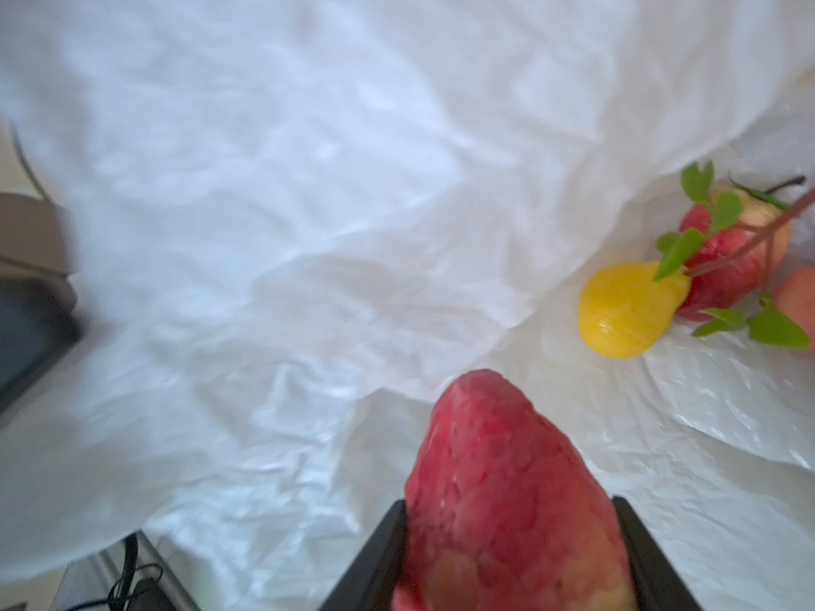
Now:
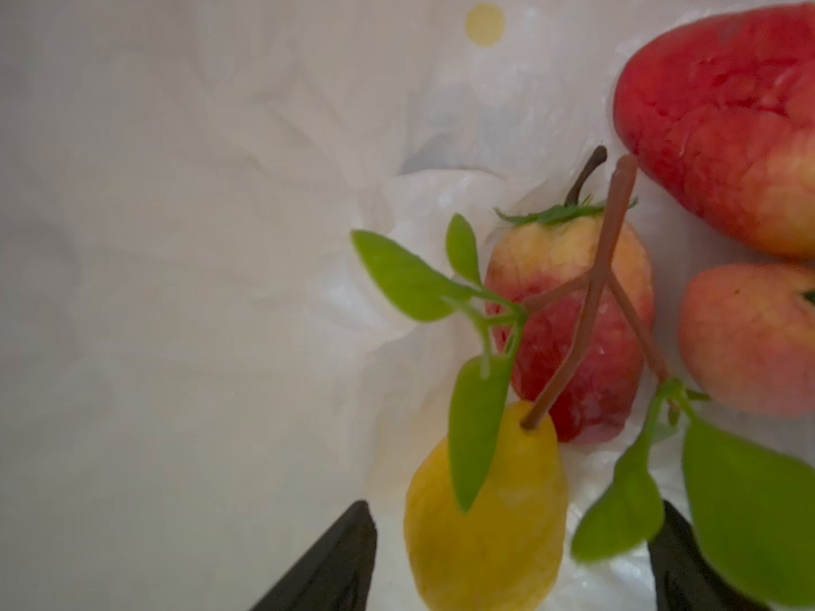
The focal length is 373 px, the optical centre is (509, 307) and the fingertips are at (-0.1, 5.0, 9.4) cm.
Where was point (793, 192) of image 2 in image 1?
out of view
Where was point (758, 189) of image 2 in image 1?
out of view
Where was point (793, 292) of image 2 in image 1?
out of view
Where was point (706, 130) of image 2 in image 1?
out of view
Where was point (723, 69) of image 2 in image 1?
out of view
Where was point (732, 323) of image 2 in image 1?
[809, 288]
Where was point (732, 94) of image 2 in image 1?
out of view
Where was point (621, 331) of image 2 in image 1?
[755, 265]
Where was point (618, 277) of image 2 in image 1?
[774, 241]
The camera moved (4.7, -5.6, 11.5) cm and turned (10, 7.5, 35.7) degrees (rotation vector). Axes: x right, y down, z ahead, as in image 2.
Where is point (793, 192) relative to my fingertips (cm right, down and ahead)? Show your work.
Same point in image 1: out of view, so can't triangulate
Depth ≈ 8.2 cm
Right of the camera = (x − centre x) × depth ÷ focal length = (793 − 509) × 8.2 ÷ 373 = 6.2 cm
Down from the camera = (y − centre y) × depth ÷ focal length = (192 − 307) × 8.2 ÷ 373 = -2.5 cm
From the fingertips = (right, down, depth) − fingertips = (6.2, -2.5, 8.2) − (-0.1, 5.0, 9.4) = (6.3, -7.5, -1.2) cm
If I closed now, would that point be between the fingertips? no
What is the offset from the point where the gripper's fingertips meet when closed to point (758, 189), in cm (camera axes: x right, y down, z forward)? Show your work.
Same point in image 1: out of view, so can't triangulate
Depth ≈ 8.6 cm
Right of the camera ≈ 5.7 cm
Down from the camera ≈ -2.5 cm
From the fingertips = (right, down, depth) − fingertips = (5.7, -2.5, 8.6) − (-0.1, 5.0, 9.4) = (5.8, -7.5, -0.8) cm
If I closed now, would that point be between the fingertips? no
